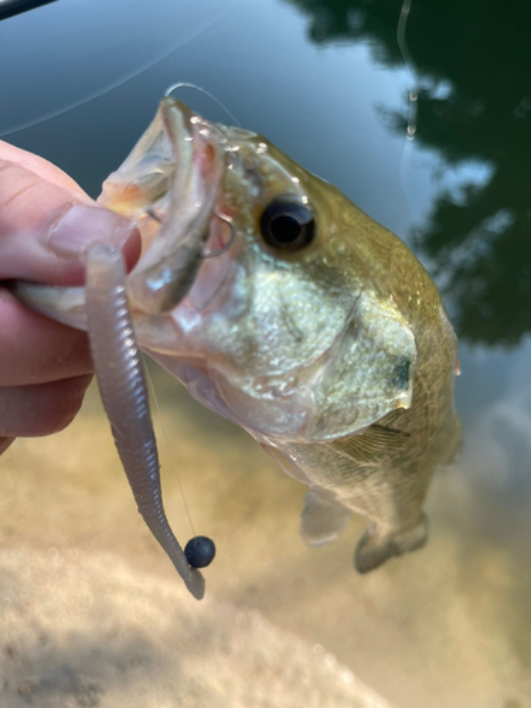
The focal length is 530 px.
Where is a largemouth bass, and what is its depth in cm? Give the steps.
Location: (289, 323)
Endpoints: (145, 136), (425, 540)
Size in the image = √((425 - 145)² + (540 - 136)²) = 492 px
Actual size ≈ 11.5 cm
Depth = focal length · actual size / size in the image = 530 · 11.5 / 492 = 12.4 cm
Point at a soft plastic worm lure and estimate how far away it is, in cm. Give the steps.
Location: (129, 400)
Endpoints: (92, 249), (197, 598)
Size in the image = √((197 - 92)² + (598 - 249)²) = 364 px
Actual size ≈ 6.6 cm
Depth = focal length · actual size / size in the image = 530 · 6.6 / 364 = 9.6 cm
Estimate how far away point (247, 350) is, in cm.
11.7
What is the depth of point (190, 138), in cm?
11.1
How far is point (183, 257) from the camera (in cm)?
10.4
